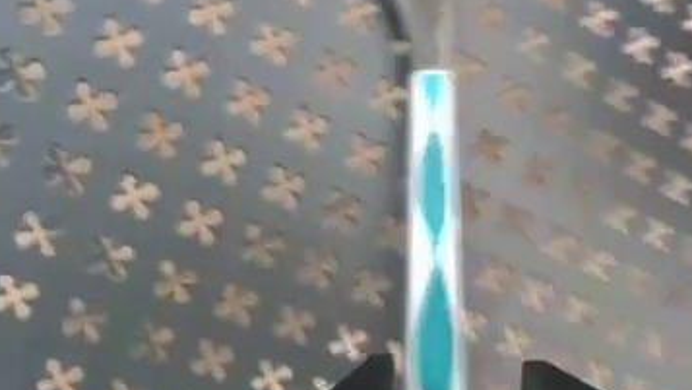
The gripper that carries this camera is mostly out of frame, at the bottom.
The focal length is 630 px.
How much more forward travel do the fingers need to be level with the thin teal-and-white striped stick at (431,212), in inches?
Approx. 0.7in

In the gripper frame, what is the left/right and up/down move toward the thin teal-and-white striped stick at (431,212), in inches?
Left by 0.2in, then up by 1.0in

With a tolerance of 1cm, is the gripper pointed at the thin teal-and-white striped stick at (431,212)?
No

